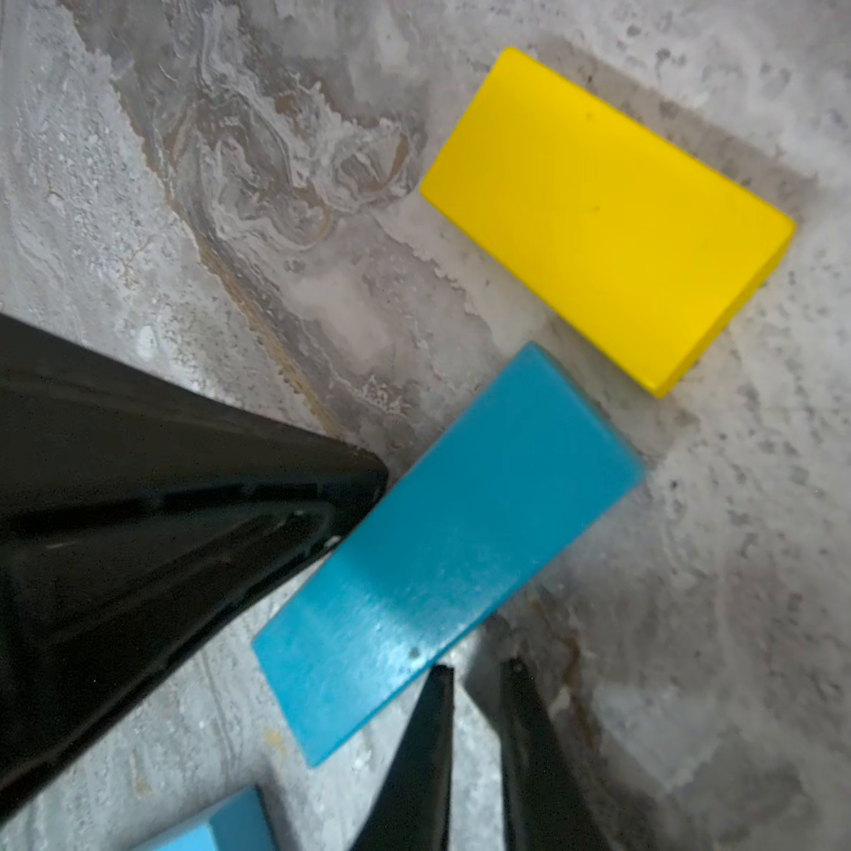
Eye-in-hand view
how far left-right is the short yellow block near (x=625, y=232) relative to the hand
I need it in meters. I'd say 0.022 m to the right.
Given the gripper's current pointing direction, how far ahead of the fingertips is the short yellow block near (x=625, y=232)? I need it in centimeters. About 1.8 cm.
